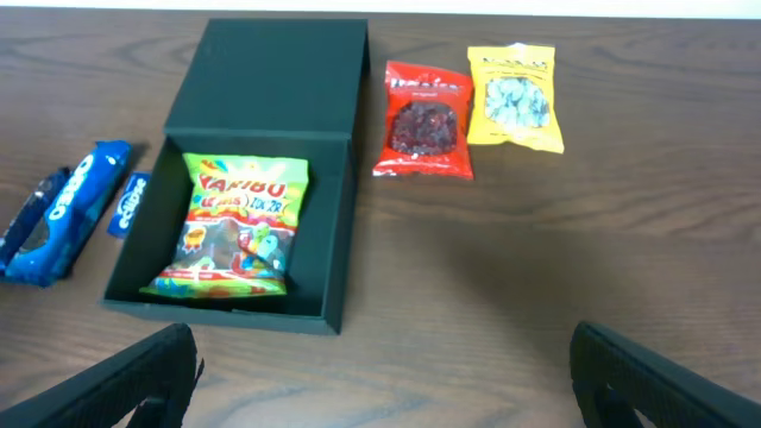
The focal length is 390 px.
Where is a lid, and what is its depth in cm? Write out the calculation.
Pixel: (270, 85)
Opposite edges: (187, 75), (359, 80)
Apparent size = sqrt((359 - 187)**2 + (80 - 75)**2) = 172 px
Actual size ~ 19.9 cm
Distance from the camera = focal length * actual size / apparent size = 390 * 19.9 / 172 = 45.1 cm
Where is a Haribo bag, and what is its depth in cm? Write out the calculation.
Pixel: (250, 188)
Opposite edges: (211, 297), (240, 156)
Apparent size = sqrt((240 - 211)**2 + (297 - 156)**2) = 144 px
Actual size ~ 15.6 cm
Distance from the camera = focal length * actual size / apparent size = 390 * 15.6 / 144 = 42.2 cm
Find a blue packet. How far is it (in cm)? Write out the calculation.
Pixel: (49, 251)
Opposite edges: (28, 282), (125, 142)
Apparent size = sqrt((125 - 28)**2 + (282 - 142)**2) = 170 px
Actual size ~ 17.8 cm
Distance from the camera = focal length * actual size / apparent size = 390 * 17.8 / 170 = 40.8 cm
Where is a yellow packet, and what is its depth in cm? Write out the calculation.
Pixel: (514, 117)
Opposite edges: (475, 98), (553, 98)
Apparent size = 553 - 475 = 78 px
Actual size ~ 9.7 cm
Distance from the camera = focal length * actual size / apparent size = 390 * 9.7 / 78 = 48.5 cm
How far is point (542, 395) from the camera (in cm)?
34.9
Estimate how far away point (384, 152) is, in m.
0.45
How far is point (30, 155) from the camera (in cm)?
50.0
